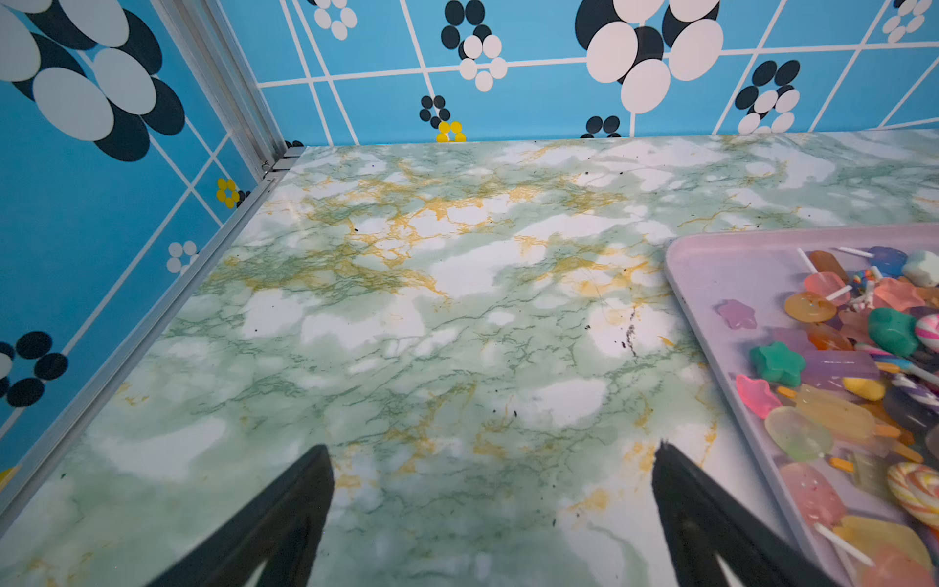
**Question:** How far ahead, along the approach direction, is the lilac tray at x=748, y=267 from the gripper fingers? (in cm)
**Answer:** 15.8 cm

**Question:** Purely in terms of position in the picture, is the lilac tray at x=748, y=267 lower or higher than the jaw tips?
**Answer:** higher

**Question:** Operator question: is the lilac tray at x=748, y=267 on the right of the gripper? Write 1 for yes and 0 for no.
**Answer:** 1

